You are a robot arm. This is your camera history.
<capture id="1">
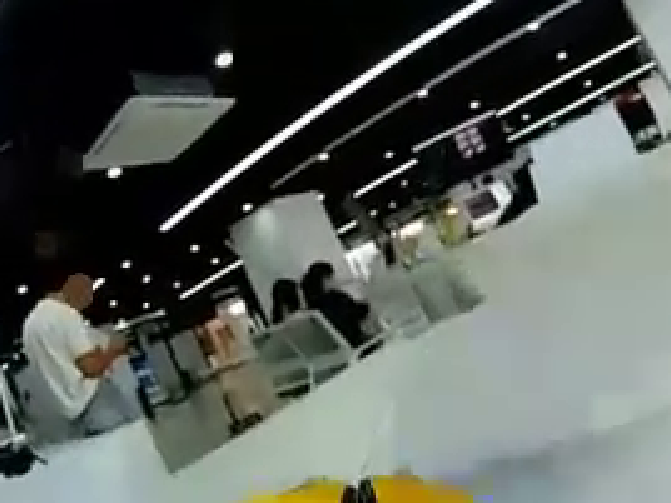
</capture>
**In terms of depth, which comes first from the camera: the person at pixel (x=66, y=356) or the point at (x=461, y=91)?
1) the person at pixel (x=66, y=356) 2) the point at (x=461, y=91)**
1)

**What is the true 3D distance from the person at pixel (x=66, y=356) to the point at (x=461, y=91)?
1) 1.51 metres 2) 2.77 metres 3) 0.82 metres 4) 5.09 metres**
4)

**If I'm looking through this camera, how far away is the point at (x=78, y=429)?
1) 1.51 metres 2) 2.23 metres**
2)

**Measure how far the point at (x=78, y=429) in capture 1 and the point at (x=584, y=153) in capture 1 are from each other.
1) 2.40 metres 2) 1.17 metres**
1)

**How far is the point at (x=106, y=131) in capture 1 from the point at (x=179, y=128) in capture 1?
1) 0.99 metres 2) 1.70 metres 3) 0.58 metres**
3)

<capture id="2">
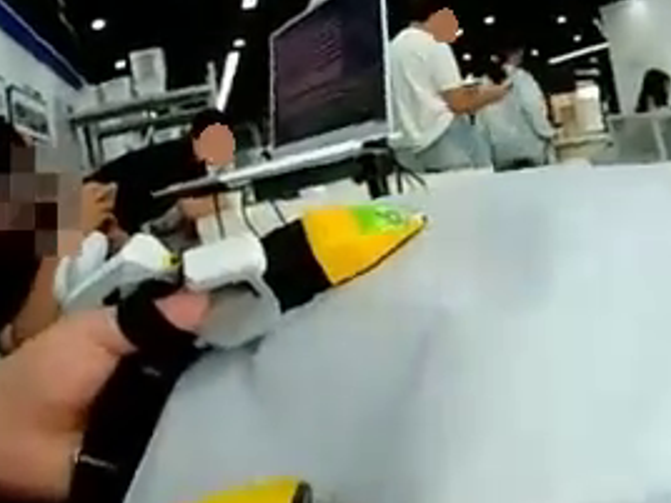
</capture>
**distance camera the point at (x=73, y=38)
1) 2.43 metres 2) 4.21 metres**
2)

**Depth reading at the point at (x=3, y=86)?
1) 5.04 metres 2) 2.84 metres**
2)

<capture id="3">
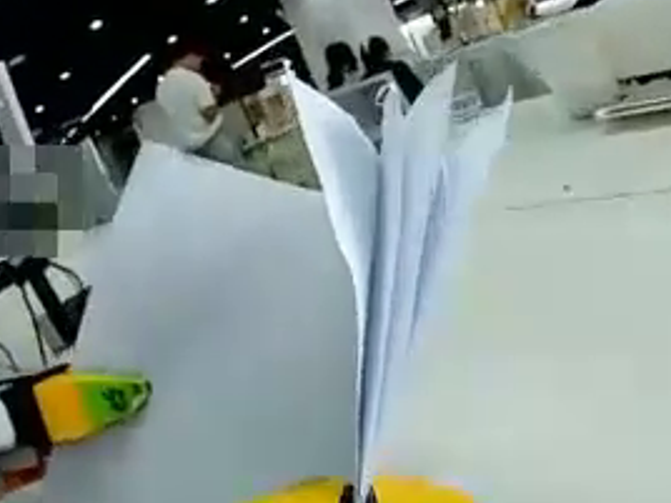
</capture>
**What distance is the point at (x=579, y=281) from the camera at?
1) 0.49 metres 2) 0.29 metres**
2)

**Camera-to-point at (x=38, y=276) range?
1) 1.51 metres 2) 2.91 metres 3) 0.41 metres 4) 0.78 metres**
4)

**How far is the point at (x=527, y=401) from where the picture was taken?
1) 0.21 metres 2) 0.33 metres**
1)

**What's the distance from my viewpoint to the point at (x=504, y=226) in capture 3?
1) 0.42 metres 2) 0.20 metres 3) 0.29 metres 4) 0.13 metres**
1)

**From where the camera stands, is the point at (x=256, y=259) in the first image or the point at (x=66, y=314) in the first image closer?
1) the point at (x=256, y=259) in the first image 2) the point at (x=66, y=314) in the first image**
2)

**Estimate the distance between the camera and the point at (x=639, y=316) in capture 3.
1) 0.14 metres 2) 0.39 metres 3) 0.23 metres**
3)

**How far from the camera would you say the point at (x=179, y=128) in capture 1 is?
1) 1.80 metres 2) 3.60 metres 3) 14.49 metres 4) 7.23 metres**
2)

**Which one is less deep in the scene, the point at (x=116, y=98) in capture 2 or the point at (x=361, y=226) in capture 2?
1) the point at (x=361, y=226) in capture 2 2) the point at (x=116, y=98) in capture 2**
1)

